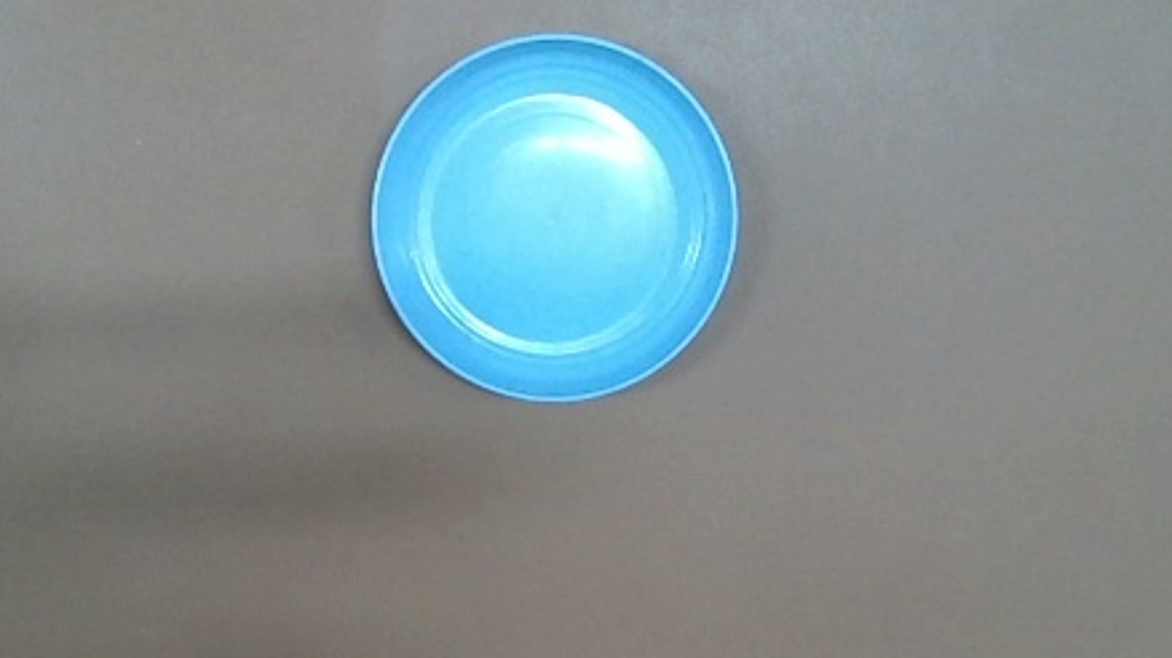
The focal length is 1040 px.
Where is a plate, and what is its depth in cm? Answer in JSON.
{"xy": [555, 185], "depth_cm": 57.2}
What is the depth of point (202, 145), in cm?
57.8
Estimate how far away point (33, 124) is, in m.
0.578
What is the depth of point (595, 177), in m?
0.570
